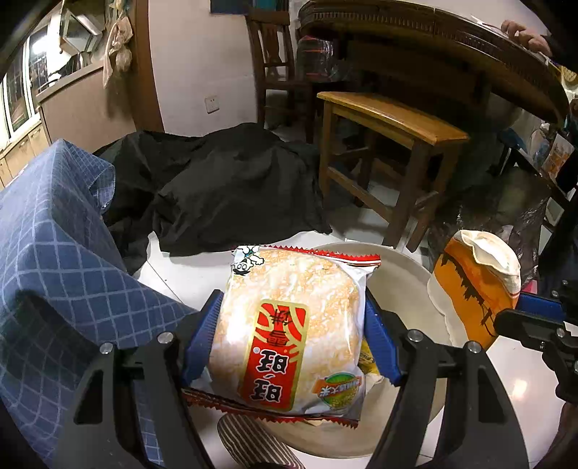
what is distance of the glossy cracker packet at pixel [289, 335] to the camera
[A] 9.0cm
[B] 14.6cm
Answer: [A] 9.0cm
Compute the depth of point [254, 133] in camera coordinates.
[A] 205.3cm
[B] 97.9cm
Answer: [B] 97.9cm
Is point [299, 289] further away from the camera than point [225, 129]?
[A] No
[B] Yes
Answer: [A] No
What is the Euclidean distance between point [299, 289] and the glossy cracker packet at pixel [289, 335]?
[A] 2.2cm
[B] 17.8cm
[C] 8.9cm
[D] 4.4cm
Answer: [A] 2.2cm
